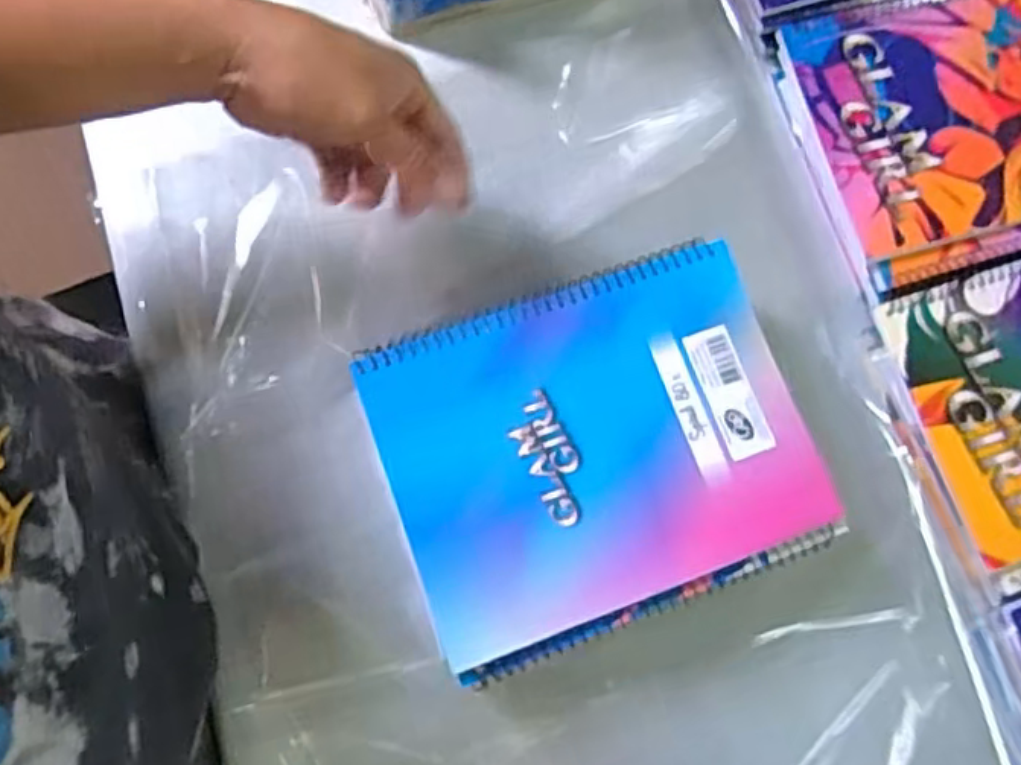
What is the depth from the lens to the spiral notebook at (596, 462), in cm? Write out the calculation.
Edge pixels: (402, 528), (787, 384)
Real size across the line of sight ≈ 19.4 cm
Size in the image = √((787 − 402)² + (528 − 384)²) = 411 px
Focal length ≈ 860 px
Distance from the camera = focal length × real size ÷ size in the image = 860 × 19.4 ÷ 411 = 40.6 cm
